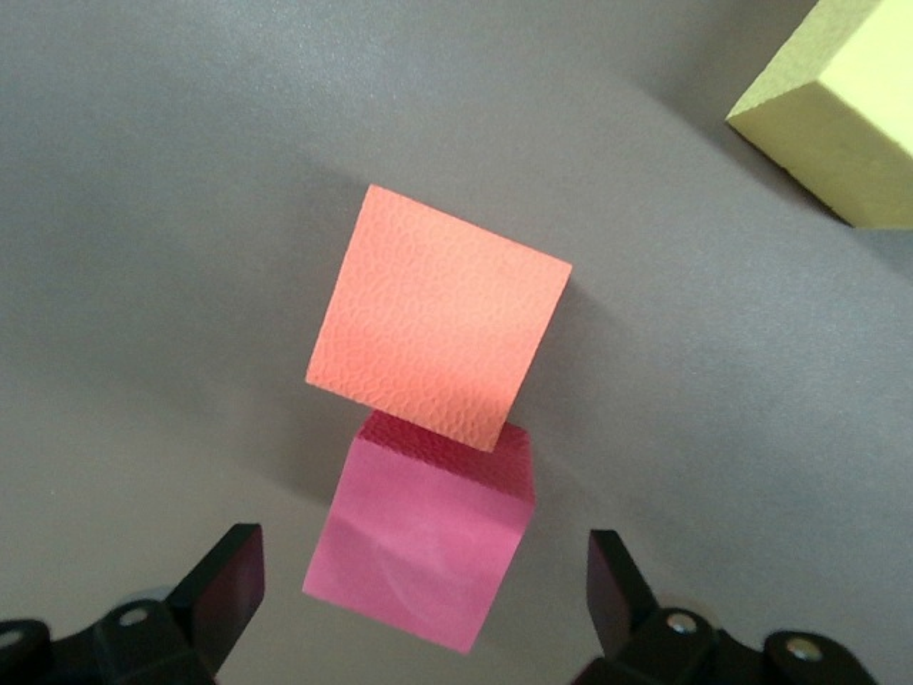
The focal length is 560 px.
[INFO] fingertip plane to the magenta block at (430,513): 0.008m
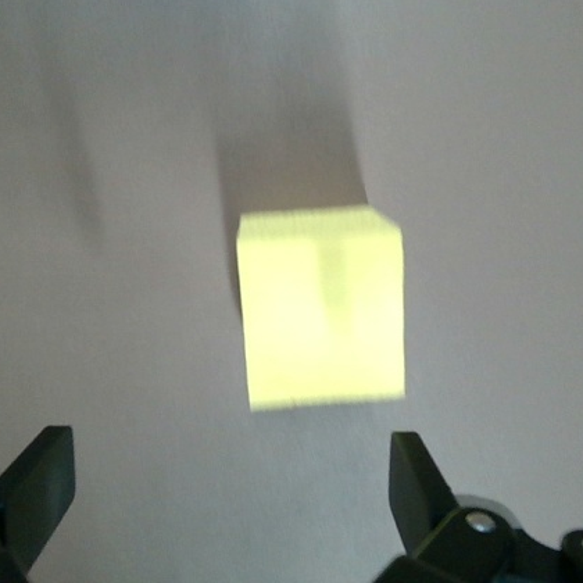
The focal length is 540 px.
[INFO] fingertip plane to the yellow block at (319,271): 0.034m
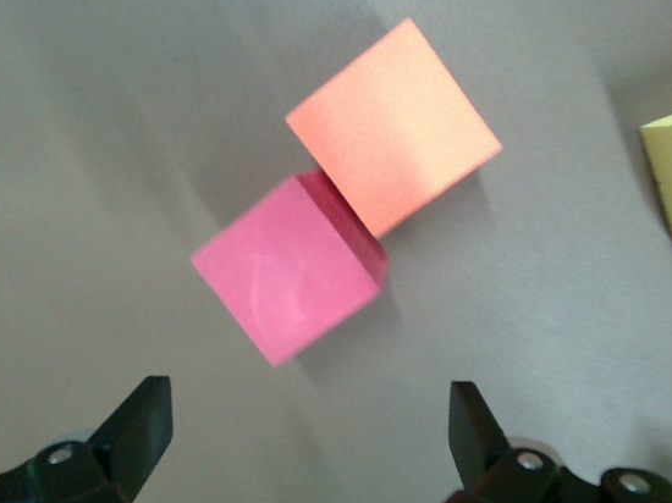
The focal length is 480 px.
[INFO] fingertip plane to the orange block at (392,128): 0.025m
